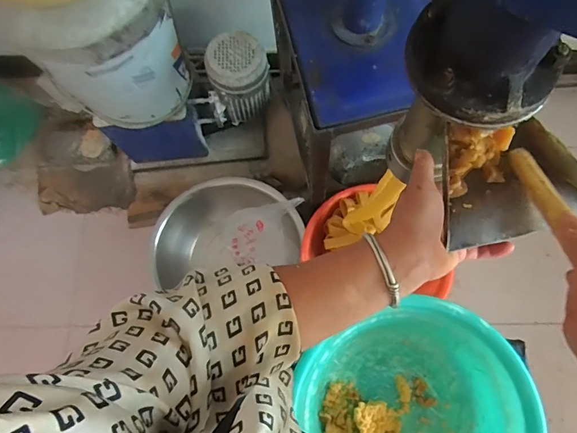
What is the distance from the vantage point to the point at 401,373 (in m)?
0.87

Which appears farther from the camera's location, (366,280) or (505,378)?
(505,378)

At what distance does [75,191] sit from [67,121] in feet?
0.95

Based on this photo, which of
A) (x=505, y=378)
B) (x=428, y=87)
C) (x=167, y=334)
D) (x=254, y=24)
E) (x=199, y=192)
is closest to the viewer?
(x=167, y=334)

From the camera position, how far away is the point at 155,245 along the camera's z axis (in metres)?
1.32

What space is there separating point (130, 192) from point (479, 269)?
1308 mm

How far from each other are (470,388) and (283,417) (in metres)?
0.73

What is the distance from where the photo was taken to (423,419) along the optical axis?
0.85 meters

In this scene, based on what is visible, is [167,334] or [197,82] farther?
[197,82]

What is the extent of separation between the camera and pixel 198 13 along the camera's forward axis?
3.717 ft

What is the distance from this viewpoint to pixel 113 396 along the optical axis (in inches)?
9.39

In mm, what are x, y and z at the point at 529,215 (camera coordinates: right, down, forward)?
(231, -1, 385)

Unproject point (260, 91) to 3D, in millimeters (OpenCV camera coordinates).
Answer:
(-85, -390, 1295)

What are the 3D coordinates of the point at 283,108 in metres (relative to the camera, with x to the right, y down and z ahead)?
(-0.015, -0.372, 1.425)

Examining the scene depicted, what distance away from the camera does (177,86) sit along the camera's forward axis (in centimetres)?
112.2

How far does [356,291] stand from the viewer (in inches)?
13.39

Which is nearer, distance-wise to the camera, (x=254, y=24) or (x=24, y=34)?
(x=24, y=34)

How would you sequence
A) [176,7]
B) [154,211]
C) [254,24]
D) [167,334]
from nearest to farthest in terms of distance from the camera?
[167,334] < [176,7] < [254,24] < [154,211]

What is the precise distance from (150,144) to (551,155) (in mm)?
1244

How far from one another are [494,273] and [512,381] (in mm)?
707

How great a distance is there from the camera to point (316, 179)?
1.02 m

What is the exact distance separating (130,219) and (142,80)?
72.3 centimetres

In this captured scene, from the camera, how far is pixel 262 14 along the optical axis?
1.18 metres
